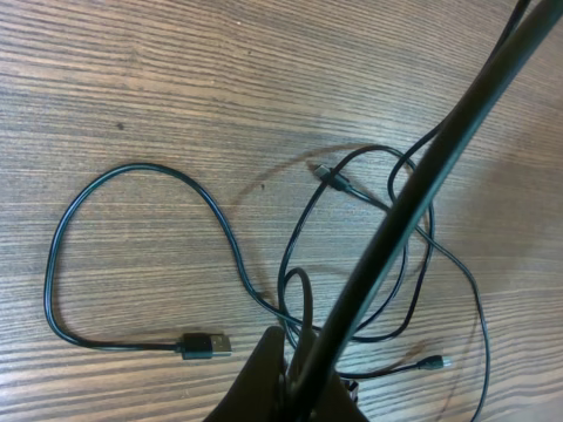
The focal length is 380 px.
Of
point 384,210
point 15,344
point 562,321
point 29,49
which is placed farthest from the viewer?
point 562,321

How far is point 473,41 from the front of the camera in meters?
0.26

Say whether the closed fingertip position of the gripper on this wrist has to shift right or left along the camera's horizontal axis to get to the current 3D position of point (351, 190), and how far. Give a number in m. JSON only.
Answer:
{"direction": "right", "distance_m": 0.043}

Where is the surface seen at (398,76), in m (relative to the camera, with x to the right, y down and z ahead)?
(0.076, -0.087, 0.244)

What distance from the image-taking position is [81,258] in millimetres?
189

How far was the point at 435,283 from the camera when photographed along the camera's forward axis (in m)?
0.30

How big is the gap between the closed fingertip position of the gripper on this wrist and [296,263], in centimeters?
14.7

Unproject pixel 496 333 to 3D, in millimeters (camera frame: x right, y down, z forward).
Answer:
(208, 118, 358)

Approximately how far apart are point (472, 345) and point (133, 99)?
1.129 feet

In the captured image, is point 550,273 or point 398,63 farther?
point 550,273

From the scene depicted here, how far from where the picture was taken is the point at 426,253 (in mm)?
291

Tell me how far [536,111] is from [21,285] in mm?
379

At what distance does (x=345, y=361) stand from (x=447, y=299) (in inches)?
4.14

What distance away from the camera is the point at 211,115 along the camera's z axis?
0.20 metres

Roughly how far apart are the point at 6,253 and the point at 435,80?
268 mm

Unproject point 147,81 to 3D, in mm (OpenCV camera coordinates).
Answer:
(-64, -62, 184)

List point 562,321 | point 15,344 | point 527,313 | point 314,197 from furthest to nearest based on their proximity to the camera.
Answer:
point 562,321, point 527,313, point 314,197, point 15,344

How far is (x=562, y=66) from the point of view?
0.31 m

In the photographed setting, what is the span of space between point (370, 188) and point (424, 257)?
0.08 meters

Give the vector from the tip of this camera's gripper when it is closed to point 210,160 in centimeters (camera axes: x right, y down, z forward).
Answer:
(-4.0, -6.1, 11.0)

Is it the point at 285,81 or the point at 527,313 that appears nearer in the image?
the point at 285,81

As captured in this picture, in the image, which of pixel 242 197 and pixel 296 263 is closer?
pixel 242 197

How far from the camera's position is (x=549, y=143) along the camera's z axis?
0.33m

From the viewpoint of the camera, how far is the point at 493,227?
31.9cm

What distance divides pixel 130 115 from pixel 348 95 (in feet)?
0.41

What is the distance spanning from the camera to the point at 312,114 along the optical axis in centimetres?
22.4

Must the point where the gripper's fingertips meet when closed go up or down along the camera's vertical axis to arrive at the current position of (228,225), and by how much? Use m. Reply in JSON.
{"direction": "up", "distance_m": 0.026}
